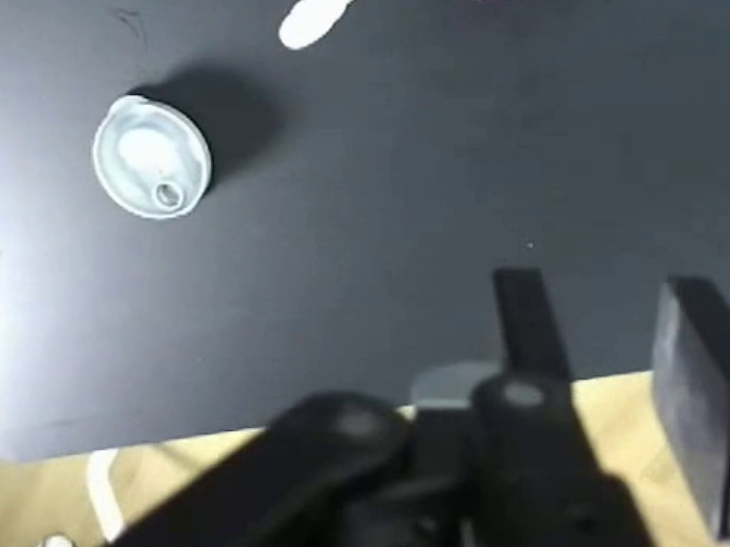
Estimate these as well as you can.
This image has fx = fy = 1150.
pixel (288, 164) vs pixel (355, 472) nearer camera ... pixel (355, 472)
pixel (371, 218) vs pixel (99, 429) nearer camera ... pixel (371, 218)
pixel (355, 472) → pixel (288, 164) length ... 28.8 inches
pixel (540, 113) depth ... 30.7 inches
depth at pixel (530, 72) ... 30.1 inches
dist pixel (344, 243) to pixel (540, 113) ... 7.1 inches
